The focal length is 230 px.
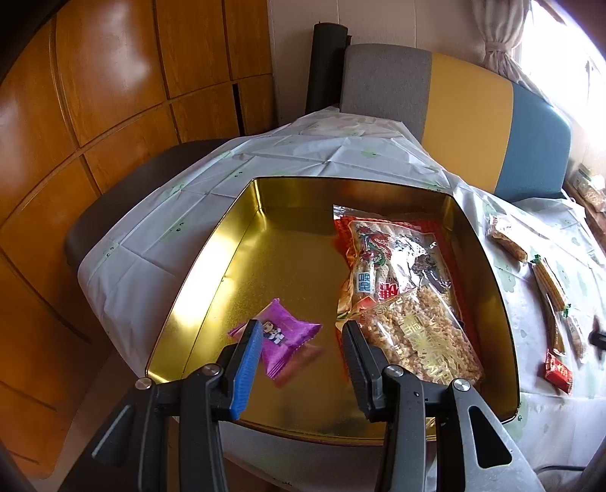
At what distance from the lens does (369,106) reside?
2.546ft

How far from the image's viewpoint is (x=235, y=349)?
0.090 metres

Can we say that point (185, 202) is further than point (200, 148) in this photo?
No

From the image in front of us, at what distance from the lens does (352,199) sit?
11.43 inches

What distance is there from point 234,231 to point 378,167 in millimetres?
300

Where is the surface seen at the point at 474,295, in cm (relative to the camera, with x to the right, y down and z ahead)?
(17.6, 3.2, 18.7)

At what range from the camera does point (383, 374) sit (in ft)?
0.242

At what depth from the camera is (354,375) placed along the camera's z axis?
0.083m

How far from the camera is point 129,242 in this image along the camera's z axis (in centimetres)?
30.6

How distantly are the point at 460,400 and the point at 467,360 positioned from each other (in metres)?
0.119

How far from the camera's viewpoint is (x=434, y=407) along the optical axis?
0.062m

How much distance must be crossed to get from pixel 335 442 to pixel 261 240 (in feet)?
0.757

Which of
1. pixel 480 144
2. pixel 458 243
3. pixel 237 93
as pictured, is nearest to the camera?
pixel 458 243

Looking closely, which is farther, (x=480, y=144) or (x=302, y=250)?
(x=480, y=144)

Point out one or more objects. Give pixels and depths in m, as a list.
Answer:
- gold tin (212,273): 0.225 m
- purple candy pack (284,337): 0.165 m

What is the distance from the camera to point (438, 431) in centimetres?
5.5

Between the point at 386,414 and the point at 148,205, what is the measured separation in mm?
483

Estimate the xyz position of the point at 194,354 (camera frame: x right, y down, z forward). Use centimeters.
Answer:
(-9.8, 8.3, 18.6)
